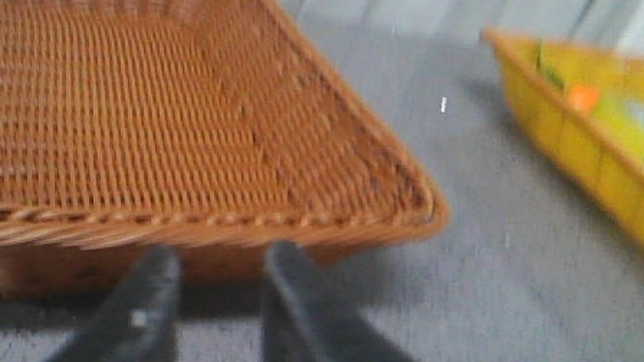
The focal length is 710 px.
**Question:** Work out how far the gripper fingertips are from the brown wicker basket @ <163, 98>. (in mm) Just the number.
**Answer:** 349

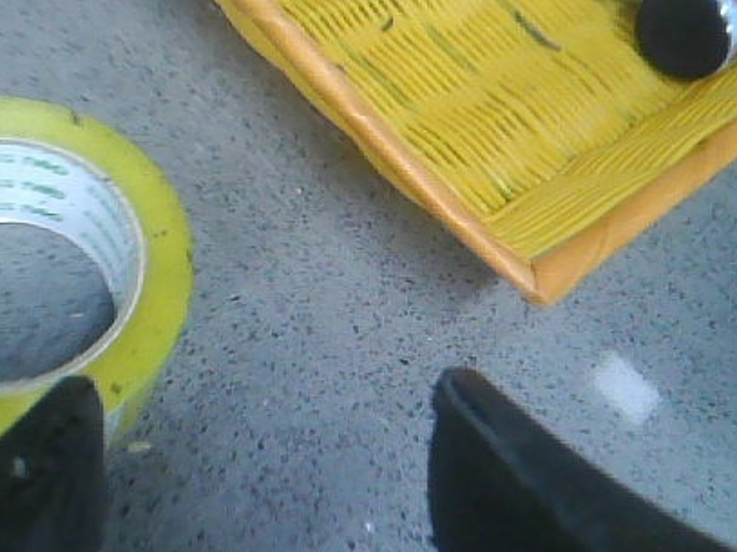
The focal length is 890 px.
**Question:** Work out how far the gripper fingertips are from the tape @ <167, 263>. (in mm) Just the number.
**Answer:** 160

